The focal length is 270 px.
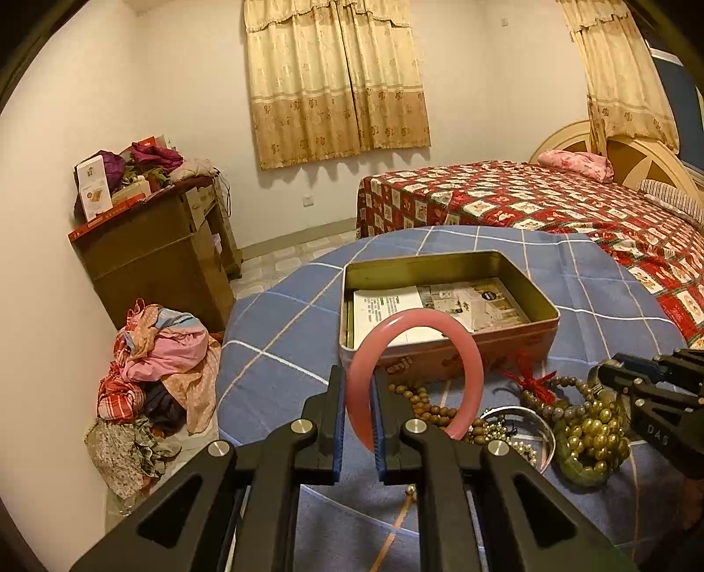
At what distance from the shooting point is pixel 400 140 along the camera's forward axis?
2.021m

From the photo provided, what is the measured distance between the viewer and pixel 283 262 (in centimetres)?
198.9

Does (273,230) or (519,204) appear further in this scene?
(273,230)

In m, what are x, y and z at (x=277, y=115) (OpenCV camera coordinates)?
(-0.585, -1.413, 1.626)

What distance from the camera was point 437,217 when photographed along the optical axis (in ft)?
2.728

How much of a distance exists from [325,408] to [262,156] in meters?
2.138

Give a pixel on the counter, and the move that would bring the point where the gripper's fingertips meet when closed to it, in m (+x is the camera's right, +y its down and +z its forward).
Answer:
(282, 335), offset (-0.078, -0.001, 0.153)

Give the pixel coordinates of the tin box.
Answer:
(449,308)

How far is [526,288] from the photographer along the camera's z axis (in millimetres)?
248

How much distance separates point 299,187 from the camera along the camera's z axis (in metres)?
2.047

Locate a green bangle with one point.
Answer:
(581,467)

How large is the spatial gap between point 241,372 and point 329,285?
0.170m

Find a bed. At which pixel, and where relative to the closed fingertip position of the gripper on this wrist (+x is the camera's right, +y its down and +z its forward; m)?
[550, 211], offset (0.502, -0.269, 0.402)

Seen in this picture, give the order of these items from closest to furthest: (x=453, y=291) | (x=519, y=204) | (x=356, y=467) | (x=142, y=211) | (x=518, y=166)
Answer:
(x=356, y=467), (x=453, y=291), (x=519, y=204), (x=142, y=211), (x=518, y=166)

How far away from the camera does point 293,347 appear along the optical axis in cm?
26.6

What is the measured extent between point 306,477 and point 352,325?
231 mm

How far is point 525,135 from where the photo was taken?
191.3 cm

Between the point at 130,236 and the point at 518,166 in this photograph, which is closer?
the point at 130,236

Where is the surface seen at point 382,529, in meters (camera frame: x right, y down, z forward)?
(0.016, 0.131, 0.116)

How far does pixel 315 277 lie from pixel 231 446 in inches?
12.99

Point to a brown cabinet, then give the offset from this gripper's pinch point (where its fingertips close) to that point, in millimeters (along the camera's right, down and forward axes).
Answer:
[154,255], offset (-808, -226, 732)

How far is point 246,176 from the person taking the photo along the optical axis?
1.837 metres
